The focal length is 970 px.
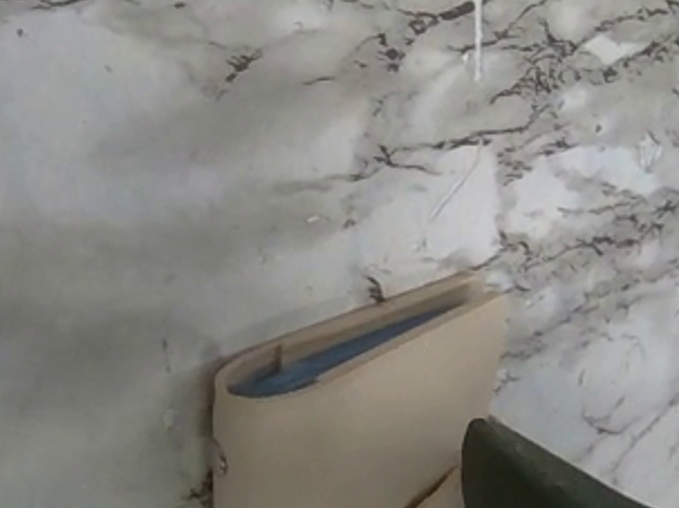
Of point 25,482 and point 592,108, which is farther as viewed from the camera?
point 592,108

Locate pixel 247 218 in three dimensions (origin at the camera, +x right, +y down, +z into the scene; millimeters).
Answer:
(-17, -6, 177)

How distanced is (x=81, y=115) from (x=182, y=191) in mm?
24

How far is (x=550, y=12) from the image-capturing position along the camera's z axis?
0.211 metres

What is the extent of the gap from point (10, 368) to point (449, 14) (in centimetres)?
10.5

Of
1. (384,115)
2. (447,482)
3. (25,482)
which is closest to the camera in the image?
(25,482)

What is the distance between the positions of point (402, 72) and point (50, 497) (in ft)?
0.339

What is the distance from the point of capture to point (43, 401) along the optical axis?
0.529ft

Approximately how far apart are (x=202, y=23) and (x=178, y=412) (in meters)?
0.073

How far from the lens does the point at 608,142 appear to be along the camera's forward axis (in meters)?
0.243

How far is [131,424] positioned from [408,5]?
9.3cm

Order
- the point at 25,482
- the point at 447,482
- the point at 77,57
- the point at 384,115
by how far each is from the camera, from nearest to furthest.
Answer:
the point at 77,57 → the point at 25,482 → the point at 384,115 → the point at 447,482

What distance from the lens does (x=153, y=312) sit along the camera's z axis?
0.559ft

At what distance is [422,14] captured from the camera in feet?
0.615

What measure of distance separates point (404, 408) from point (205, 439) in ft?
0.141

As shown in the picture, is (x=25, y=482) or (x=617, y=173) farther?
(x=617, y=173)

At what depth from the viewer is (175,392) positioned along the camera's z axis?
0.180m

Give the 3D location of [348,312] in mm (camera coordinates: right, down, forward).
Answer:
(1, 12, 204)

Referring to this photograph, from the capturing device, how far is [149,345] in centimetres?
17.2

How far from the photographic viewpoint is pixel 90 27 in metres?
0.144

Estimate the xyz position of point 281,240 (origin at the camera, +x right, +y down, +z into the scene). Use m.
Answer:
(-0.012, -0.002, 0.184)

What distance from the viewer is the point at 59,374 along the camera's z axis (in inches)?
6.36
